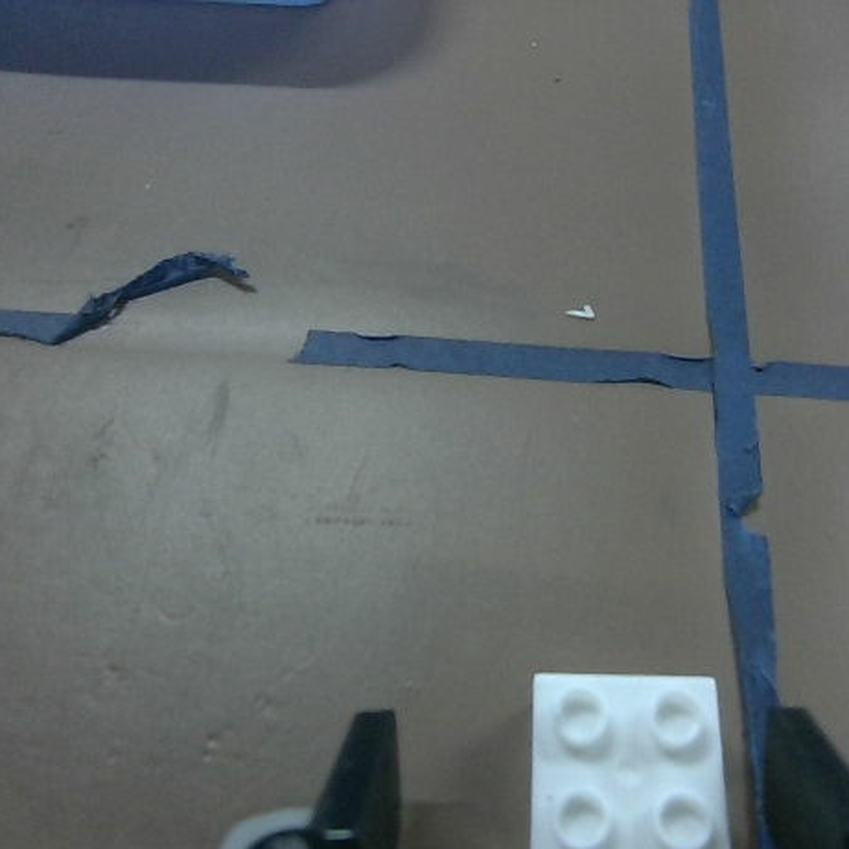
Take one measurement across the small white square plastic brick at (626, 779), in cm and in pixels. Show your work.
True size ≈ 3.1 cm
Edge pixels: (533, 779), (722, 779)
Size in pixels = 722 − 533 = 189 px
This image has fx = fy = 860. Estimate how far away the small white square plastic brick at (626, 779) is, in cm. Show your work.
Distance = focal length × true size / size in pixels = 860 × 3.1 / 189 = 14.1 cm
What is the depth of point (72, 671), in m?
0.169
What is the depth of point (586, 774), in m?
0.140
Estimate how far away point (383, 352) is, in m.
0.209
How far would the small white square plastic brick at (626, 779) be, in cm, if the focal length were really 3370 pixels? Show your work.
Distance = focal length × true size / size in pixels = 3370 × 3.1 / 189 = 55.3 cm
